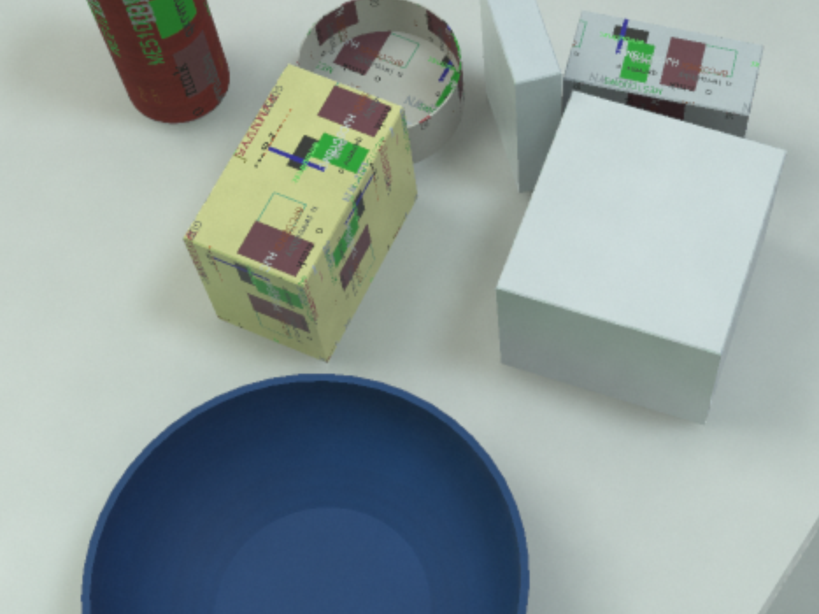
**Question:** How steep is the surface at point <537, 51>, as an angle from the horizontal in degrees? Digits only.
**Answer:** 0

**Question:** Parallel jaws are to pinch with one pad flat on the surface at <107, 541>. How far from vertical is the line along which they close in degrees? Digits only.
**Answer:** 81

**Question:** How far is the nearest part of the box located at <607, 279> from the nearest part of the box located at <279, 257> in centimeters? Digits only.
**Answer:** 7.0

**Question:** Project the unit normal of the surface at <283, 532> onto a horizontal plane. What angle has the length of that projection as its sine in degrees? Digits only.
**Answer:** 0

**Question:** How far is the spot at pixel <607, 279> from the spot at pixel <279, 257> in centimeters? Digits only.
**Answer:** 14.3

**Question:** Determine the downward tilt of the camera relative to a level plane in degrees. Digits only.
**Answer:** 63

